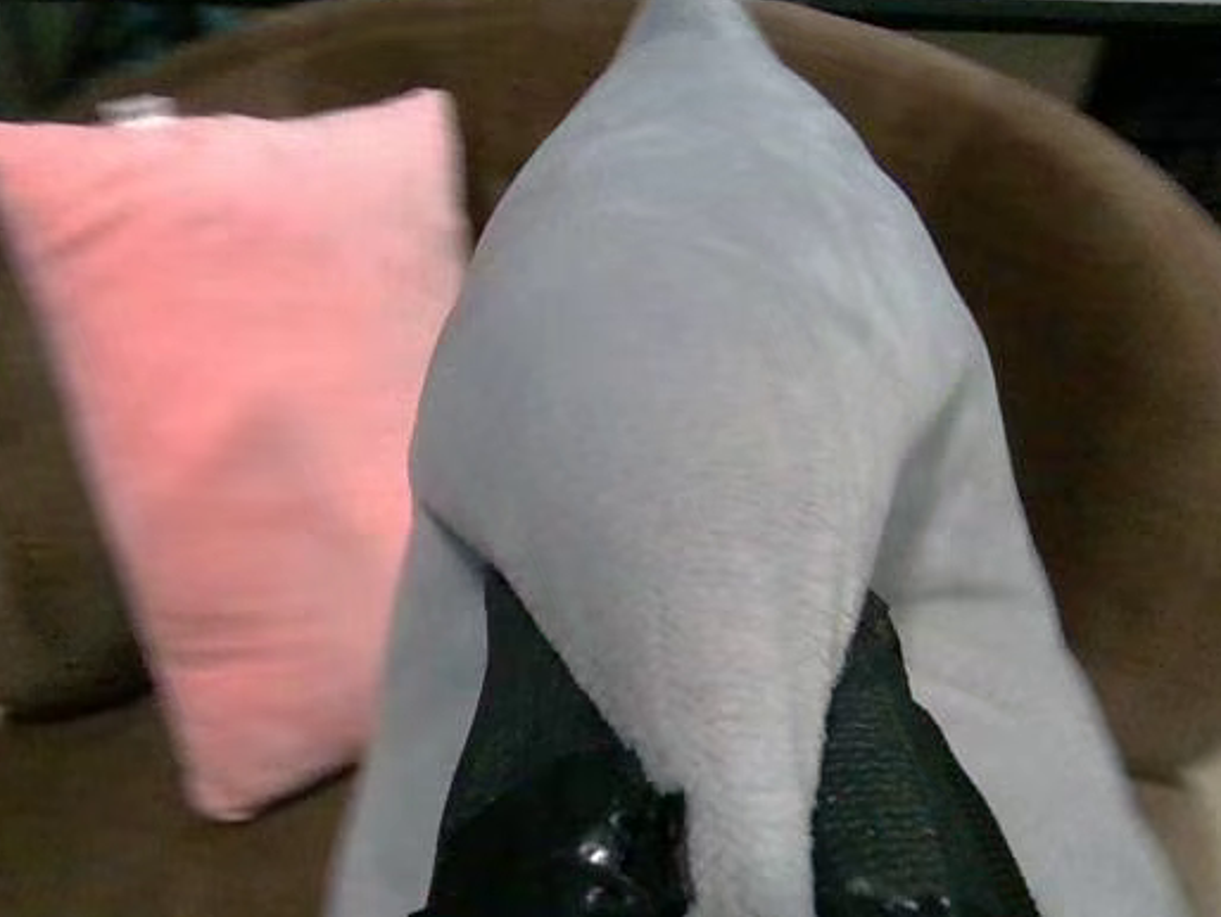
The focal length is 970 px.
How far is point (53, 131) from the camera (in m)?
0.50
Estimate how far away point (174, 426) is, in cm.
49.4
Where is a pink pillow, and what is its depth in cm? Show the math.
Position in the image: (241, 281)
Opposite edges: (206, 118), (252, 810)
Size in pixels = √((252 − 206)² + (810 − 118)²) = 694 px
Actual size ≈ 37.3 cm
Distance from the camera = focal length × actual size ÷ size in pixels = 970 × 37.3 ÷ 694 = 52.1 cm
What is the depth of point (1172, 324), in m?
0.53
